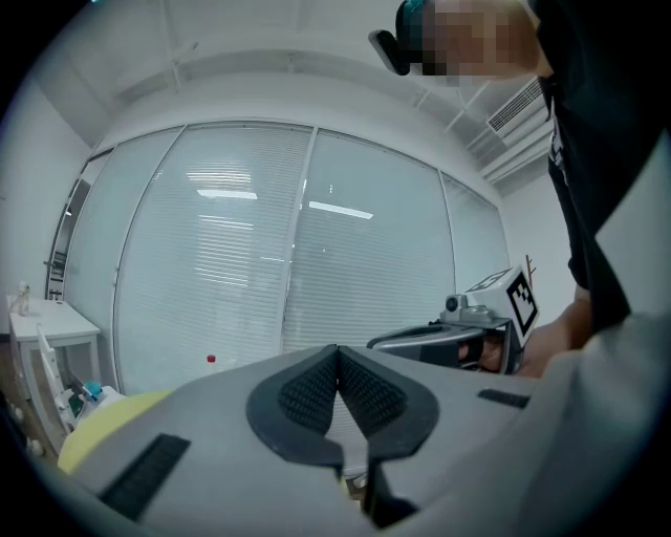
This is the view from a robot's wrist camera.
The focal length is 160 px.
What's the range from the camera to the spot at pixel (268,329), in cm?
Somewhere near 68.9 centimeters.

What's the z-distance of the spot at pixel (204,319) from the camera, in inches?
About 24.6 inches.

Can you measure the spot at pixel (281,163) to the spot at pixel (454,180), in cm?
Somewhere around 155.1 centimeters.

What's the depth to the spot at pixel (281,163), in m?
Close to 0.856 meters.

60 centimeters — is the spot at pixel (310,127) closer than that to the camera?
no

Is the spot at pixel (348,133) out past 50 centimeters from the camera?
yes

